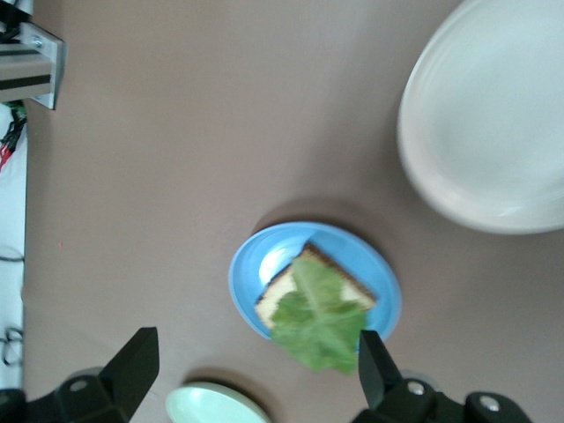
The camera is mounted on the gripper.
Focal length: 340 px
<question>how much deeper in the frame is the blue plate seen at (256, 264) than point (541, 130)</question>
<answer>Something like 14.1 cm.</answer>
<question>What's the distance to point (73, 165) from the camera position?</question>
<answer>It's 43.6 cm away.</answer>
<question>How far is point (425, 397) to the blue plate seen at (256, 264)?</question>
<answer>That's roughly 32.4 cm.</answer>
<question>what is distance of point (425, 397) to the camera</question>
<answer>Estimated at 10.0 cm.</answer>
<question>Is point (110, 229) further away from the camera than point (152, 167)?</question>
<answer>Yes</answer>
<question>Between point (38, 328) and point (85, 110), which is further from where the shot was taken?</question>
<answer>It's point (38, 328).</answer>
